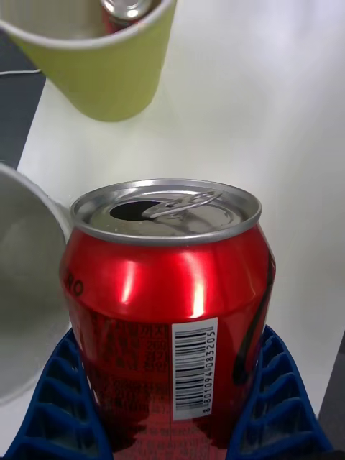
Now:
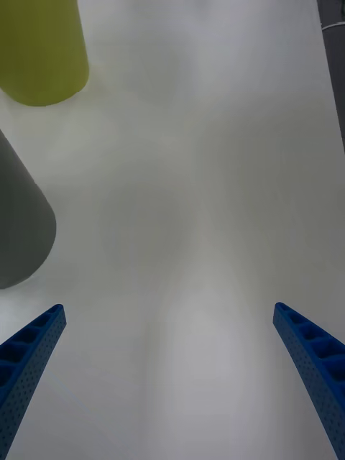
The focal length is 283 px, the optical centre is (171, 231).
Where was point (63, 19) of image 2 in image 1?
[152, 69]
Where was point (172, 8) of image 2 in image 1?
[269, 16]
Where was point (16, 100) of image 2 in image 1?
[75, 107]
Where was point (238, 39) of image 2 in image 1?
[324, 87]
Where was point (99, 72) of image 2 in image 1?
[168, 91]
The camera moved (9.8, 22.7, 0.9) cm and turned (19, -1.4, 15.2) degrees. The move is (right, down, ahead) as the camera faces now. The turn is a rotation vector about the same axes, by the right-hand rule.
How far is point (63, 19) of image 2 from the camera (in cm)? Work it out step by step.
In image 1: (152, 69)
Lens distortion: small
Corrected for the turn = (152, 69) rotated by (-19, 1.4, -15.2) degrees = (135, 185)
Disparity in y = 185 - 19 = 166 px
Pixels from centre = 185 - 231 = -46 px
Depth = (focal length × move down - pixels from centre × move ahead) / disparity = (283 × 22.7 - (-46) × 0.9) / 166 = (6424.1 - (-41.4)) / 166 = 6465.5 / 166 = 38.9 cm
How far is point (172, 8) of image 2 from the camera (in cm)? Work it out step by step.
In image 1: (269, 16)
Lens distortion: small
Corrected for the turn = (269, 16) rotated by (-19, 1.4, -15.2) degrees = (220, 121)
Disparity in y = 121 - 8 = 113 px
Pixels from centre = 121 - 231 = -110 px
Depth = (focal length × move down - pixels from centre × move ahead) / disparity = (283 × 22.7 - (-110) × 0.9) / 113 = (6424.1 - (-99)) / 113 = 6523.1 / 113 = 57.7 cm
